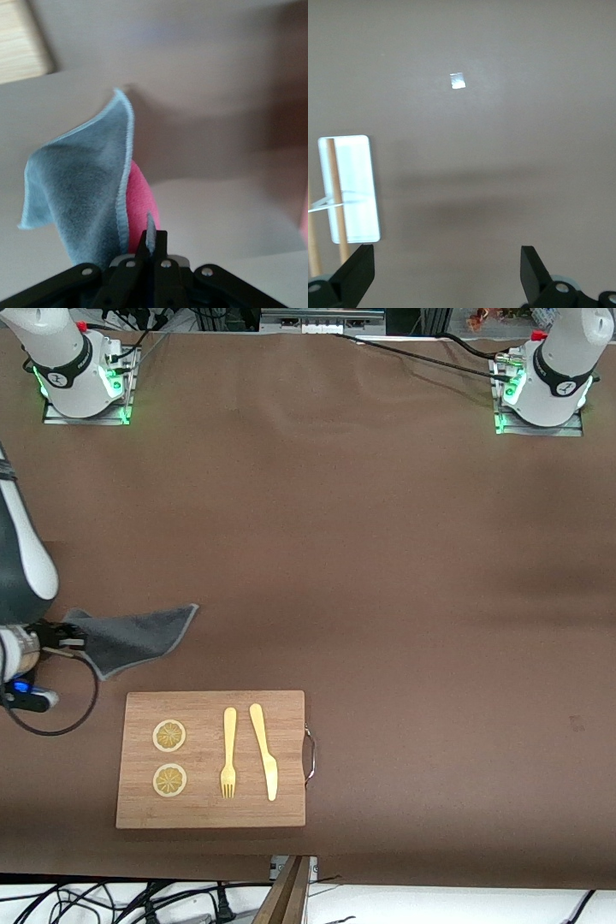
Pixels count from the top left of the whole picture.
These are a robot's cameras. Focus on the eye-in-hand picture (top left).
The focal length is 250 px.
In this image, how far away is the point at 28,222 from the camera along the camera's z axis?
31.8cm

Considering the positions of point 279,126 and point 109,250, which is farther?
point 279,126

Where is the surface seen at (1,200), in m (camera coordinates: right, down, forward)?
(-0.183, 0.056, 0.310)

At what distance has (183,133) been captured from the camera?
25.9 centimetres

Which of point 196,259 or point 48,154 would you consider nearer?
point 48,154

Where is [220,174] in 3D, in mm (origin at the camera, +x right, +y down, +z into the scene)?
(79, 24, 286)

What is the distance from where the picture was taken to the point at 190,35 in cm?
20.9

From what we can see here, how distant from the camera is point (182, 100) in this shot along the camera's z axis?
240mm

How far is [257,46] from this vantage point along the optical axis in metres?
0.212

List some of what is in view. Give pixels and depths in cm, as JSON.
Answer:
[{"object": "cloth", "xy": [81, 186], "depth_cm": 19.4}]

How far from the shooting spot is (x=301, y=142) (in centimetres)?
26.1

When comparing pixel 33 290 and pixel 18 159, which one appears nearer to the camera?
pixel 33 290

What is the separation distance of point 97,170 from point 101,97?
76 millimetres

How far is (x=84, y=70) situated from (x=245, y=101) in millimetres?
155

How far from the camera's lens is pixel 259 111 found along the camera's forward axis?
0.244 meters

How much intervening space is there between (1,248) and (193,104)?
329mm

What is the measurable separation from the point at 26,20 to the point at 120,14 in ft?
0.240

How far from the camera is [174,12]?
201 mm
